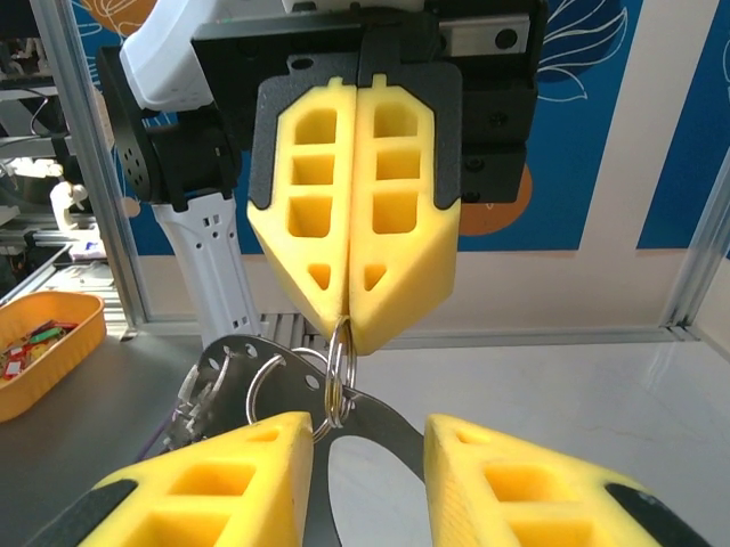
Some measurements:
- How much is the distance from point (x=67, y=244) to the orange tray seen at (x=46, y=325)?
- ~37.0 cm.
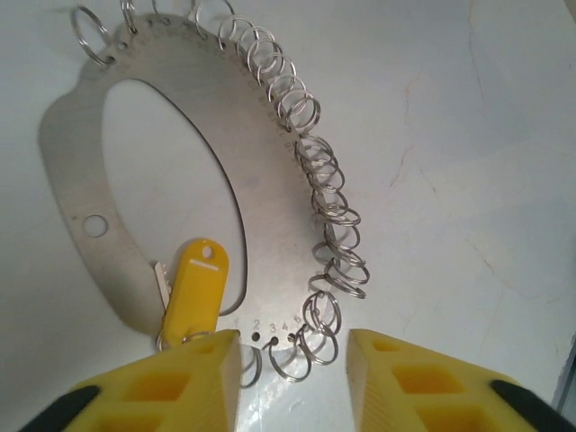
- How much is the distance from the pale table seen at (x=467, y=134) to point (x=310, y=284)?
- ~20.3 cm.
